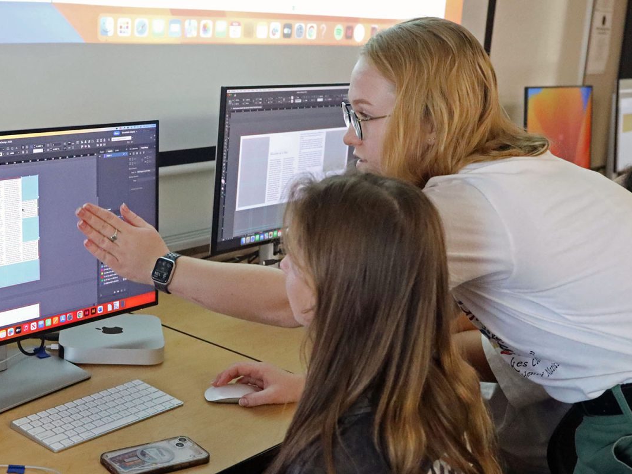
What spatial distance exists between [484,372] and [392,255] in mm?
988

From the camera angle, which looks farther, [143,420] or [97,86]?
[97,86]

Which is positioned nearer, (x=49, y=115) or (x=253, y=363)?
(x=253, y=363)

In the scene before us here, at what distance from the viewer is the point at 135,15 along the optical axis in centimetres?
183

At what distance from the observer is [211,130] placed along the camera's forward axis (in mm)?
2087

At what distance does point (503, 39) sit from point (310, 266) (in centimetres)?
238

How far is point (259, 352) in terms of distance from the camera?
1.64 metres

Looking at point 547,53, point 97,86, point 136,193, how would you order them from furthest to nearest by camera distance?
point 547,53 → point 97,86 → point 136,193

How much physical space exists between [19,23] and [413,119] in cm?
86

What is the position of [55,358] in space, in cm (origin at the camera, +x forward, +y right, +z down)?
(152, -49, 23)

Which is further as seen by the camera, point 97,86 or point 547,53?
point 547,53

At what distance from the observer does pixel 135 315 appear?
171 centimetres

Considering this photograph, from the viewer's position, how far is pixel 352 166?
130 cm

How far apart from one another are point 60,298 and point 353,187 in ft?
2.19

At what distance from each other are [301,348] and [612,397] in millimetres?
589

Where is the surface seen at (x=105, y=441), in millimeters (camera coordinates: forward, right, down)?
(1237, -326, 316)

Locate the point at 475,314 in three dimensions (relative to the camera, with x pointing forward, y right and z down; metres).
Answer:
(1.42, 0.28, 0.14)

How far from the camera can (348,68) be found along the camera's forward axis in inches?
95.9

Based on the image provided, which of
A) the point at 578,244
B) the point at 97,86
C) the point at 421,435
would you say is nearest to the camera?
the point at 421,435

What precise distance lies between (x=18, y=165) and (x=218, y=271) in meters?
0.38

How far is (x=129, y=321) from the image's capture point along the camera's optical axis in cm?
167

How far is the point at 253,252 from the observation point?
7.28 ft

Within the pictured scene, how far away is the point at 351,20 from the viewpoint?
2.40 m
